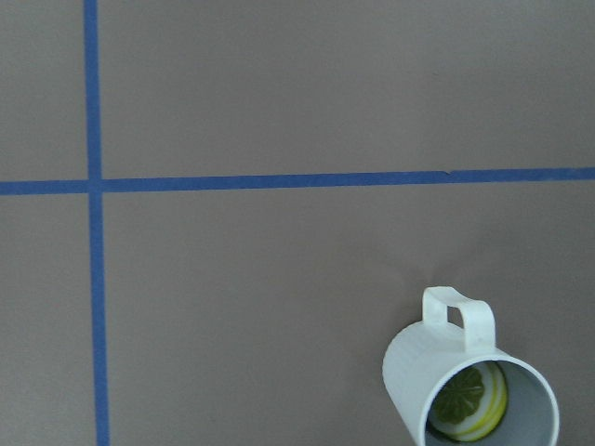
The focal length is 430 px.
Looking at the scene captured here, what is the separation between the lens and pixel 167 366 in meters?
0.328

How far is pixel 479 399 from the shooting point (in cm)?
29.3

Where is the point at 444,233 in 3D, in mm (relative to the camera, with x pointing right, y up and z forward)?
(114, -6, 337)

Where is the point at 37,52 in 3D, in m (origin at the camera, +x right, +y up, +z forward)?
(-0.191, 0.127, 0.316)

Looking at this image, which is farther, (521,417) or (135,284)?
(135,284)

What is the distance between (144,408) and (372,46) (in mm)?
325

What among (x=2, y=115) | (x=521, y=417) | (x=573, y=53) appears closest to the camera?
(x=521, y=417)

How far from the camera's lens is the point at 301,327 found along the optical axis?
33.3 centimetres

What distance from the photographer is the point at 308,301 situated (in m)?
0.332

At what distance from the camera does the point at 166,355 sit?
328mm

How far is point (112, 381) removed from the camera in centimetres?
32.6

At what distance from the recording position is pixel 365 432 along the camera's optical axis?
0.338 meters

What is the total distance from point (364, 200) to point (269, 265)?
0.291 feet

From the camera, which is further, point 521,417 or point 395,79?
point 395,79

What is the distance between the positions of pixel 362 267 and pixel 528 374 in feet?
0.426

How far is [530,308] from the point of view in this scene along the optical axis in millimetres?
342

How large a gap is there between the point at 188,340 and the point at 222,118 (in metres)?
0.170

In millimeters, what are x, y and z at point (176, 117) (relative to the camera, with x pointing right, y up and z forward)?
(-91, 81, 323)

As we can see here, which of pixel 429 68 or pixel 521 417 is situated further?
pixel 429 68

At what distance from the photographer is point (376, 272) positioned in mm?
335

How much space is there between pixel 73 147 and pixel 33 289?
110 mm

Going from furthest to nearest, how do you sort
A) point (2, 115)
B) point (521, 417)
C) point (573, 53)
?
point (573, 53)
point (2, 115)
point (521, 417)

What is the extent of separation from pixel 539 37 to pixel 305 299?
10.82 inches
